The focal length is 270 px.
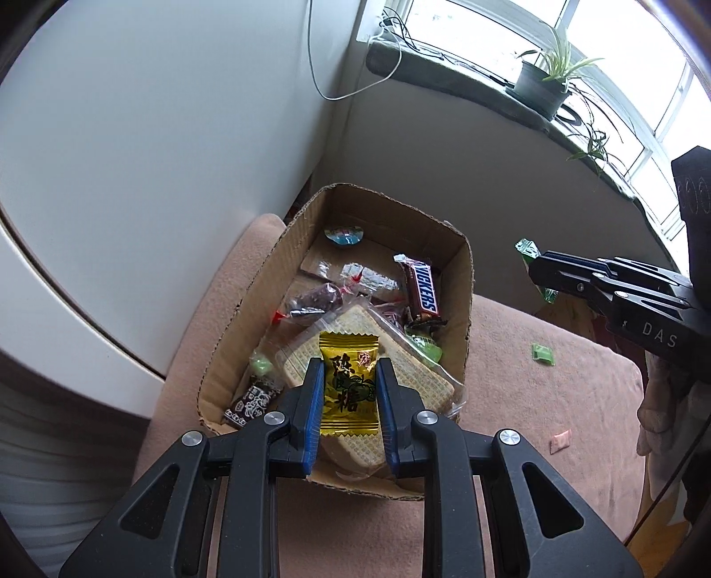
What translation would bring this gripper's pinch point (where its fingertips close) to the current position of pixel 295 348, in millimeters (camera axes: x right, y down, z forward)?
(-39, 3, 60)

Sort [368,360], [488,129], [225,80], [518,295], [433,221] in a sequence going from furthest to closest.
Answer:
[518,295] > [488,129] > [433,221] > [225,80] > [368,360]

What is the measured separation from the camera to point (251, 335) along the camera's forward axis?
8.20 inches

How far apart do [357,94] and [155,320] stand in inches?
23.24

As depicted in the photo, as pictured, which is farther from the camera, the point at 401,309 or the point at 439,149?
the point at 439,149

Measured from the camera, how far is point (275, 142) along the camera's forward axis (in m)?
0.304

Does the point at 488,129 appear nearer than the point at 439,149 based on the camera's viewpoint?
Yes

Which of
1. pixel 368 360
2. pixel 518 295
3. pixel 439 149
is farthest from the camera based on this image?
pixel 518 295

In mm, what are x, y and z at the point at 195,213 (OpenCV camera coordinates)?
(-130, -69, 197)

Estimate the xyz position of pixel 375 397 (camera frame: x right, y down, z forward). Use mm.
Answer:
(11, 45, 115)

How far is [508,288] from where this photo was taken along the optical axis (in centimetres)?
89.5

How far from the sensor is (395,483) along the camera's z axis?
187 millimetres

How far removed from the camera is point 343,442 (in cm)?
15.1

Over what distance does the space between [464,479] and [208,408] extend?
0.164 metres

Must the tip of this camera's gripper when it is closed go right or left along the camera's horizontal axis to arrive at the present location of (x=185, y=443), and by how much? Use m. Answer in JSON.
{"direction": "left", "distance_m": 0.048}

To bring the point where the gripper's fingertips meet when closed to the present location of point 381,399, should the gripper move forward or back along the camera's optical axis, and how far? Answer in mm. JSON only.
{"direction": "back", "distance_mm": 34}

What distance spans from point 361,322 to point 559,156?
0.669 m

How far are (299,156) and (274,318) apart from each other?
0.336 metres

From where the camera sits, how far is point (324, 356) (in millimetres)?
117

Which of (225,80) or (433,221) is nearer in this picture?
(225,80)

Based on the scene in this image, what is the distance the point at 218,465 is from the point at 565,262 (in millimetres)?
188

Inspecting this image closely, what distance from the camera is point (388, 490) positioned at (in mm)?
151

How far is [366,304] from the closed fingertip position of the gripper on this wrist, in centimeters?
9.5

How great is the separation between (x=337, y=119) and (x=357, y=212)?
0.412 m

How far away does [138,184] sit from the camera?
11.6 centimetres

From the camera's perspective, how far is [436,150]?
56.2cm

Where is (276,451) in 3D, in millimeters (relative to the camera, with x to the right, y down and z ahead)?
(-22, 45, 68)
